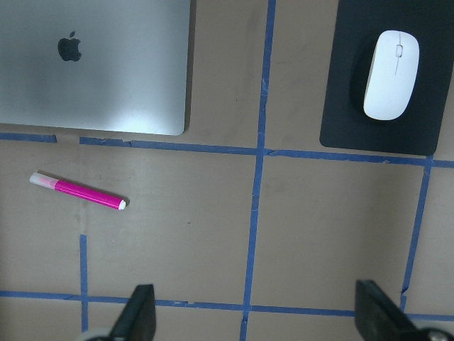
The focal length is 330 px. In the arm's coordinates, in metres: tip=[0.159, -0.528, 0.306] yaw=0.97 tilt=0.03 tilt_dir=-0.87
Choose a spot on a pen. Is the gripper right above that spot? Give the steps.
Pen: pixel (79, 190)
Where the gripper would land: (239, 185)
Gap right in the image ≈ -0.224 m
Gap up in the image ≈ -0.003 m
Image right, in the arm's axes = (cos(yaw), sin(yaw)) = (cos(0.97), sin(0.97)) = (0.565, 0.825)
Image up, in the arm's axes = (-sin(yaw), cos(yaw)) = (-0.825, 0.565)
Move = gap right × image right + gap up × image up = -0.224 × (0.565, 0.825) + (-0.003) × (-0.825, 0.565) = (-0.124, -0.186) m
New position = tip + move = (0.159, -0.528) + (-0.124, -0.186) = (0.035, -0.714) m
Distance to move = √((-0.124)² + (-0.186)²) = 0.224 m
Lined up (within 0.02 m)? 0.224 ≥ 0.02, so no
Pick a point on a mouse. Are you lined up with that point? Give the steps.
Mouse: pixel (391, 74)
Where the gripper would land: (239, 185)
Gap right in the image ≈ 0.194 m
Gap up in the image ≈ 0.145 m
Image right, in the arm's axes = (cos(yaw), sin(yaw)) = (cos(0.97), sin(0.97)) = (0.565, 0.825)
Image up, in the arm's axes = (-sin(yaw), cos(yaw)) = (-0.825, 0.565)
Move = gap right × image right + gap up × image up = 0.194 × (0.565, 0.825) + 0.145 × (-0.825, 0.565) = (-0.010, 0.242) m
New position = tip + move = (0.159, -0.528) + (-0.010, 0.242) = (0.149, -0.286) m
Distance to move = √((-0.010)² + 0.242²) = 0.242 m
Lined up (within 0.02 m)? 0.242 ≥ 0.02, so no
